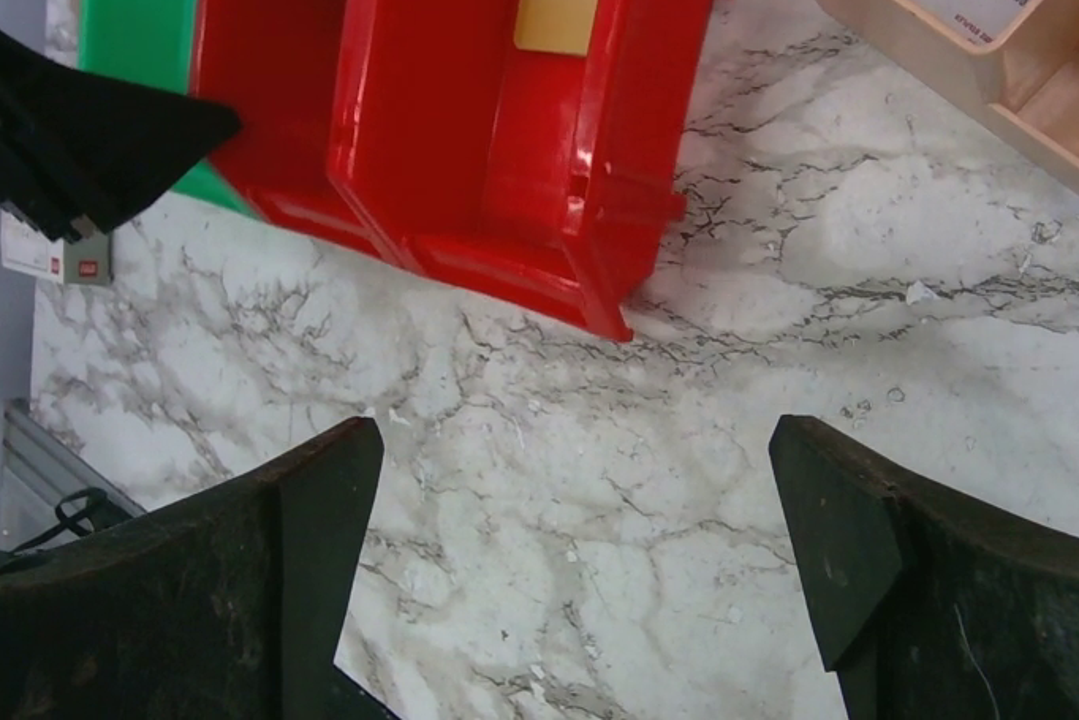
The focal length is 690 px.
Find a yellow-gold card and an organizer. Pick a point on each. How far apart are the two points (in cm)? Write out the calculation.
Yellow-gold card: at (568, 8), depth ≈ 29.9 cm
Organizer: at (503, 146), depth ≈ 32.6 cm
Difference in the image plane ≈ 6.2 cm
Depth difference = 32.6 - 29.9 = 2.7 cm
Total distance = √(difference in the image plane² + depth difference²) = √(6.2² + 2.7²) = 6.8 cm
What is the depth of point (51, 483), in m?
0.623
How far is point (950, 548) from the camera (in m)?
0.078
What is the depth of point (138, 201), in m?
0.303
